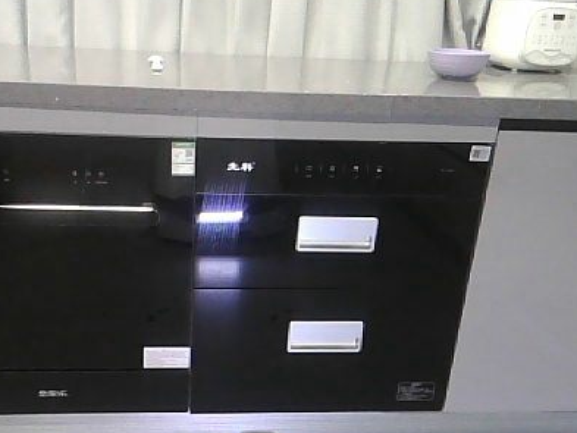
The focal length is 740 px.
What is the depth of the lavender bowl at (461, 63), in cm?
150.6
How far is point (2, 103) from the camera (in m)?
1.325
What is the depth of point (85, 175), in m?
1.399
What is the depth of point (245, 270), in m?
1.516
